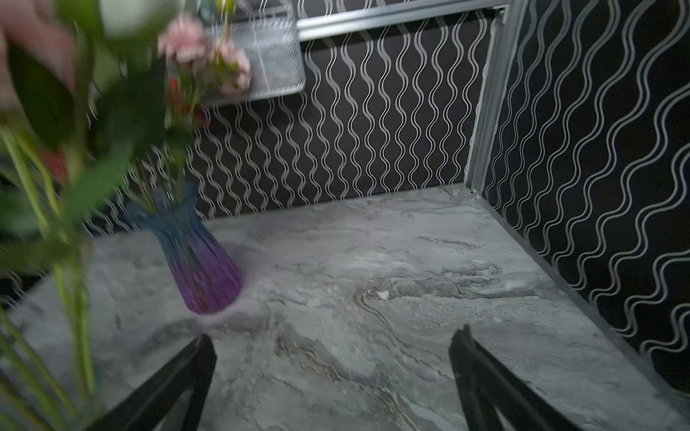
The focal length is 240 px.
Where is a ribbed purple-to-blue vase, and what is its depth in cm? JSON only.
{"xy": [201, 269], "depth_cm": 40.6}
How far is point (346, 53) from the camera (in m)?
0.545
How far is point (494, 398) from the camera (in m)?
0.071
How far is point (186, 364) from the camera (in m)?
0.077
